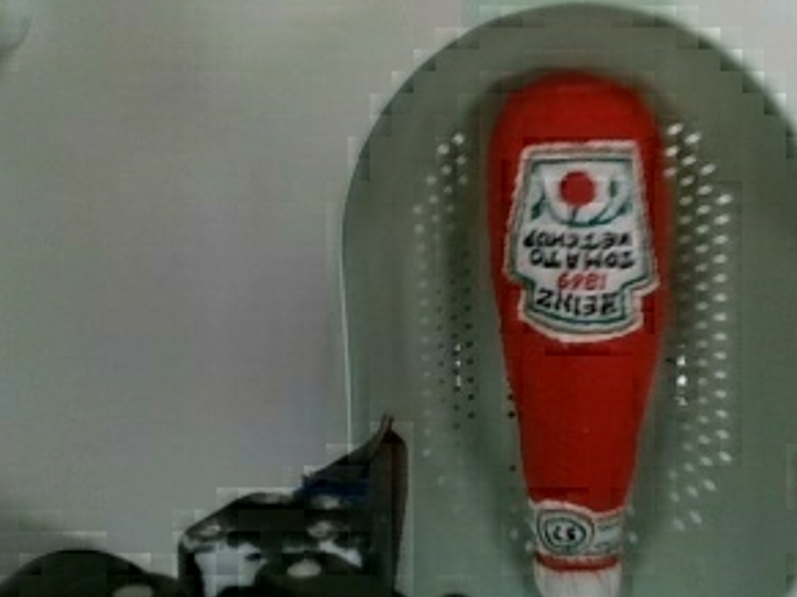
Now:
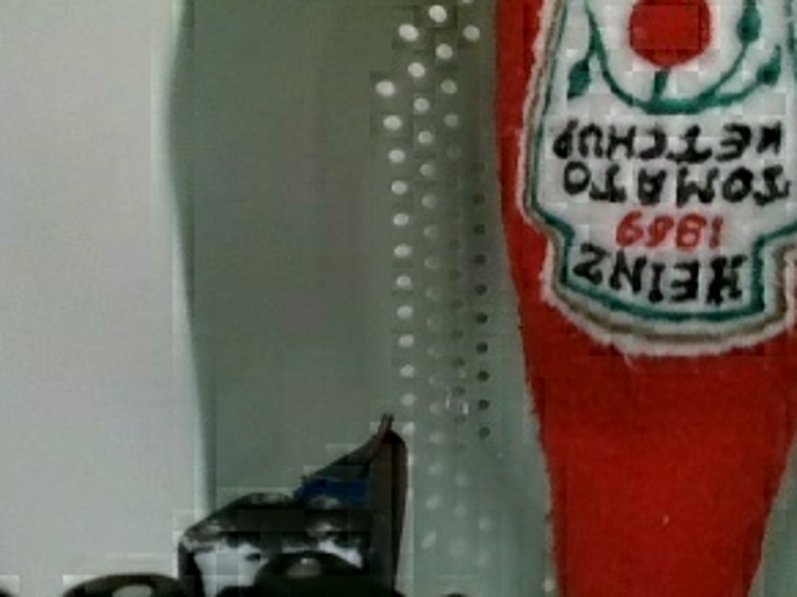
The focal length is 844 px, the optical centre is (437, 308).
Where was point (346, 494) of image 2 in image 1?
on the gripper
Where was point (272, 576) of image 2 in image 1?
on the gripper
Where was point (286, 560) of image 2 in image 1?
on the gripper
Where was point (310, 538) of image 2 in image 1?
on the gripper
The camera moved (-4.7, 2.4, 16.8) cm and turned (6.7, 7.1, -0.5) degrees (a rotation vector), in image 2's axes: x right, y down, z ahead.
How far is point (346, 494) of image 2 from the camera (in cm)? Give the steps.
Match in image 1: it moves with the camera, so can't triangulate
Estimated depth ~ 12.7 cm
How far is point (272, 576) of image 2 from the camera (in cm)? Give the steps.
Match in image 1: it moves with the camera, so can't triangulate
Estimated depth ~ 10.0 cm
